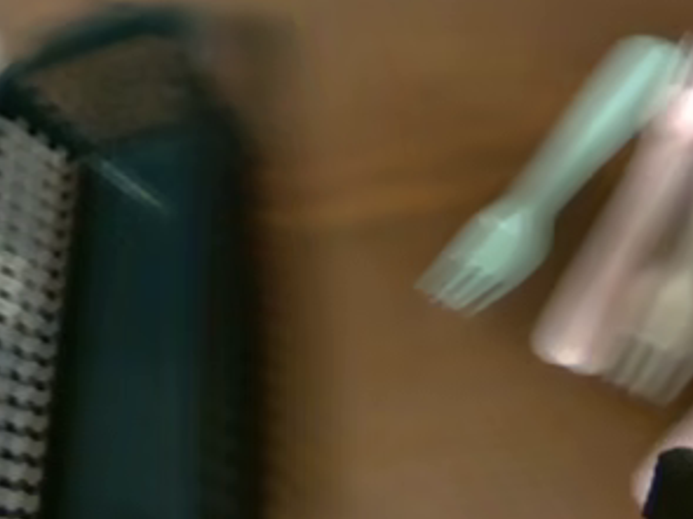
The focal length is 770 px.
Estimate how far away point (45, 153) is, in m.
0.425
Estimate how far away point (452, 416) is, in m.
0.311
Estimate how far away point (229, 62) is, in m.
0.451
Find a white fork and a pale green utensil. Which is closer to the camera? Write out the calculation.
White fork: at (675, 313), depth: about 29.6 cm
Pale green utensil: at (492, 257), depth: about 33.5 cm
Compare the depths: 29.6 < 33.5
Answer: white fork
